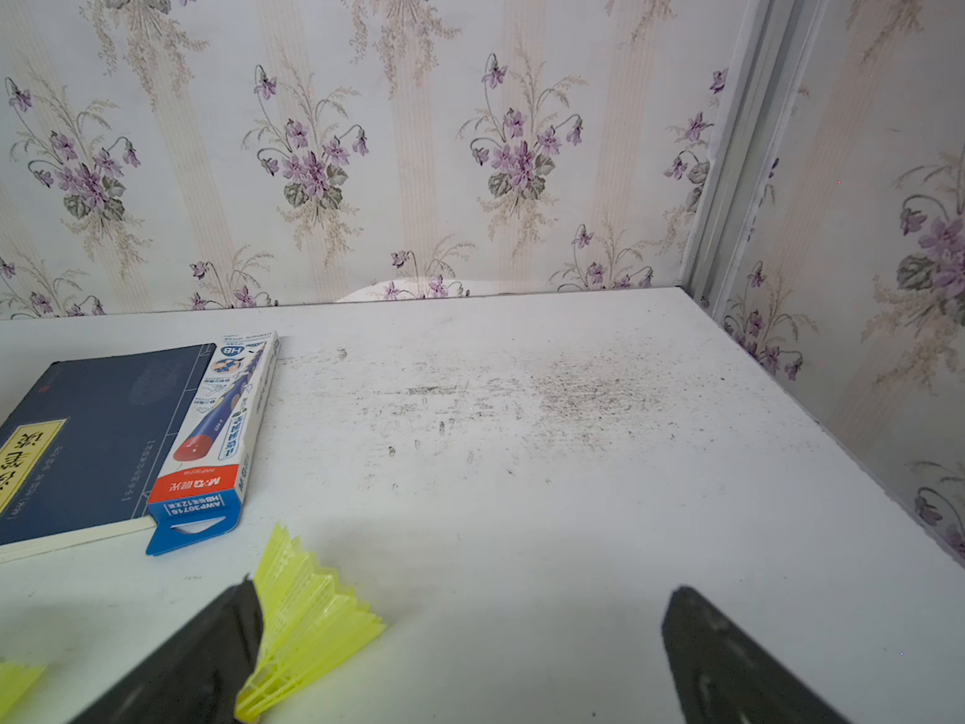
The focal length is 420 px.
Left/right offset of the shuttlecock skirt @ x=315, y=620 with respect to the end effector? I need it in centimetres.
Close to 5.8 cm to the left.
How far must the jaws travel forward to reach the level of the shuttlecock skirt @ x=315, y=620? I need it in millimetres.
54 mm.
